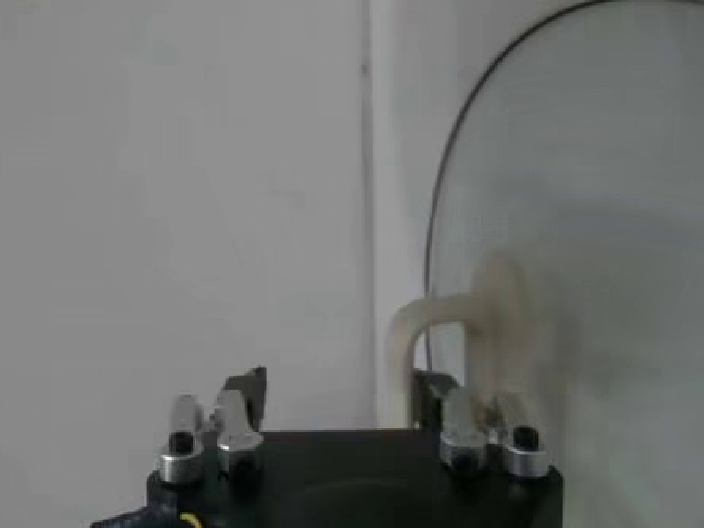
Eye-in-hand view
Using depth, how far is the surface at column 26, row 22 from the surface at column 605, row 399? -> 476 mm
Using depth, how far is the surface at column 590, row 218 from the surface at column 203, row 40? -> 365 mm
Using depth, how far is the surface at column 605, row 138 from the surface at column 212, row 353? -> 421 mm
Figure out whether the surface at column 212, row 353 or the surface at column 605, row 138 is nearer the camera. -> the surface at column 605, row 138
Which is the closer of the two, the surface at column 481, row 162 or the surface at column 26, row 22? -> the surface at column 481, row 162
